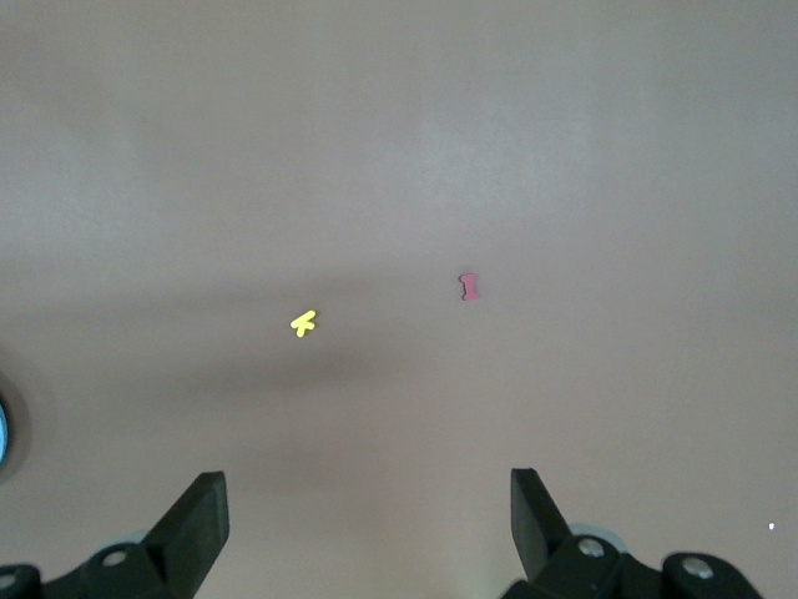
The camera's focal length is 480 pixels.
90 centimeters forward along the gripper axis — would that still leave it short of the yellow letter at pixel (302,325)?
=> Nope
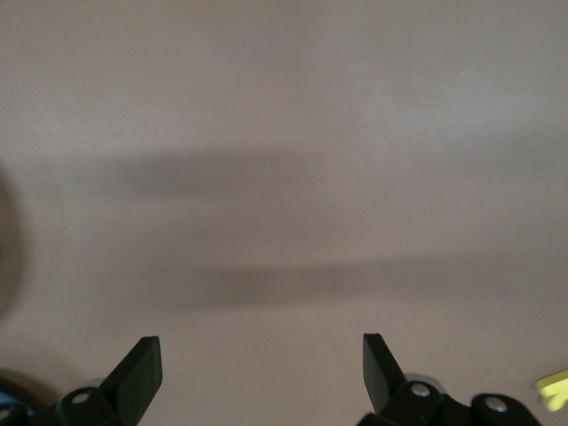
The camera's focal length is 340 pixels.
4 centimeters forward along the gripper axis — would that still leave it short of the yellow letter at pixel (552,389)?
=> Yep
